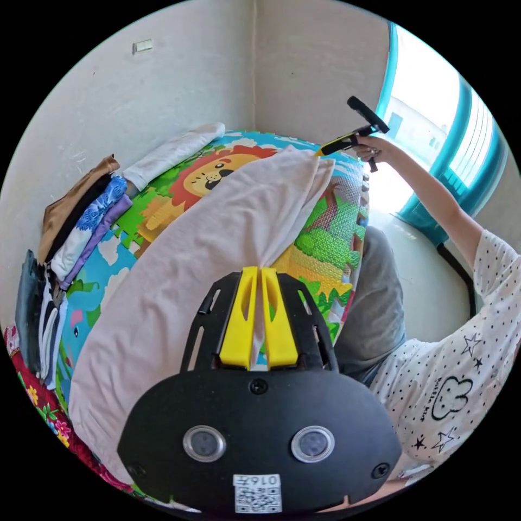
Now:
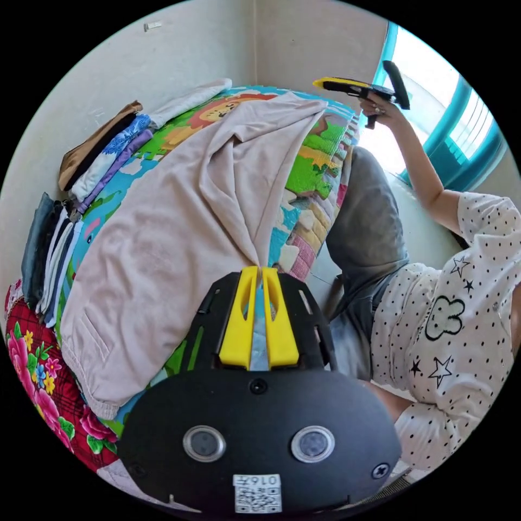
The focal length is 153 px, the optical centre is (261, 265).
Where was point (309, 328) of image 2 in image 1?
on the gripper
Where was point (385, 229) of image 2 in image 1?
[387, 325]
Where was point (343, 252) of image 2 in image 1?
[341, 343]
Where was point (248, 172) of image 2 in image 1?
hidden
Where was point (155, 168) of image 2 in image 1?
[130, 272]
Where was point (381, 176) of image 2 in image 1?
[391, 269]
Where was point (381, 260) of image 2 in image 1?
[378, 352]
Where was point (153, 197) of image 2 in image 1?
[133, 324]
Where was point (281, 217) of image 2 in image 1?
hidden
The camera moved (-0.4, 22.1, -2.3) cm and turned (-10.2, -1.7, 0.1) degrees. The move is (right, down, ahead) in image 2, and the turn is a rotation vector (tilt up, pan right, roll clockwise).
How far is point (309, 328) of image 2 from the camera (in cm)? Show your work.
In image 1: it moves with the camera, so can't triangulate
Depth: about 7.2 cm
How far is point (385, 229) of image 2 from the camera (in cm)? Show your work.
In image 1: (387, 325)
Lens distortion: too large to triangulate
Depth: about 36.8 cm
